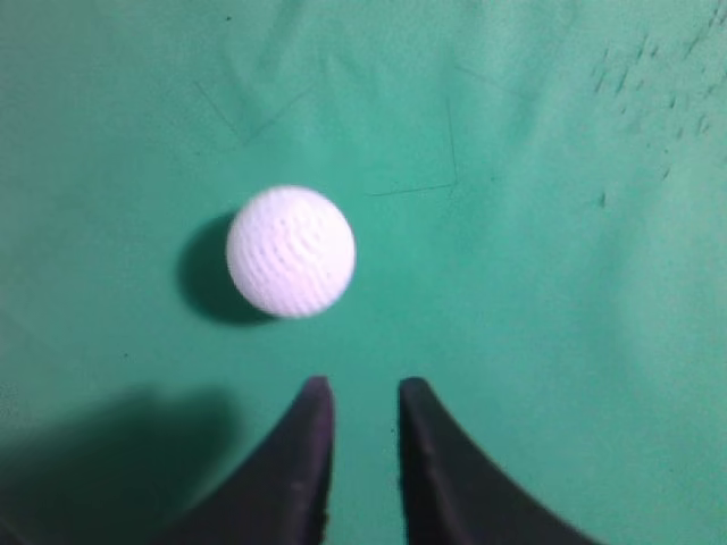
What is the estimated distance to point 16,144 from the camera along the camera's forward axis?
8.23 inches

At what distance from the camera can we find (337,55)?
0.195 meters

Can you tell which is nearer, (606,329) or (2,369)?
(606,329)

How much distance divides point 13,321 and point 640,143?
0.232 metres

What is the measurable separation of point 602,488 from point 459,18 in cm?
16.7

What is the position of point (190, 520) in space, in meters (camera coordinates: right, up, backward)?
(-0.021, -0.032, -0.067)

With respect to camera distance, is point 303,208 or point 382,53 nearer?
point 303,208

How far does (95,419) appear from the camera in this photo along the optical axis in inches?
8.16

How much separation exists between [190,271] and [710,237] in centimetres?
17.9

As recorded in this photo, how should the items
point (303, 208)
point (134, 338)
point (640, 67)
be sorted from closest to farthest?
point (303, 208), point (640, 67), point (134, 338)

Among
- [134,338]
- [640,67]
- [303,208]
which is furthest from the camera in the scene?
[134,338]

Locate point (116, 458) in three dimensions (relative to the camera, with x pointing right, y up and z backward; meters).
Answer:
(-0.092, -0.076, -0.207)

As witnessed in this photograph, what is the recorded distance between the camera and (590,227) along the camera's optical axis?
0.620 ft

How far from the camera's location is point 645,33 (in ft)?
0.605

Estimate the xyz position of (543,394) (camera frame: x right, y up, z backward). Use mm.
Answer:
(61, -49, -193)

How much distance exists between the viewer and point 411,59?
19.3 cm

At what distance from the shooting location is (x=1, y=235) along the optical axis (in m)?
0.211

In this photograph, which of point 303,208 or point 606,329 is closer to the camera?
point 303,208

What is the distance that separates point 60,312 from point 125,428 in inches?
1.93

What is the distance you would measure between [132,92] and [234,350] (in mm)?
101

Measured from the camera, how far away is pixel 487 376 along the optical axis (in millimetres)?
194

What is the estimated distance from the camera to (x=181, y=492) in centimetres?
20.5

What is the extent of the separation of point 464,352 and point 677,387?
0.071 m
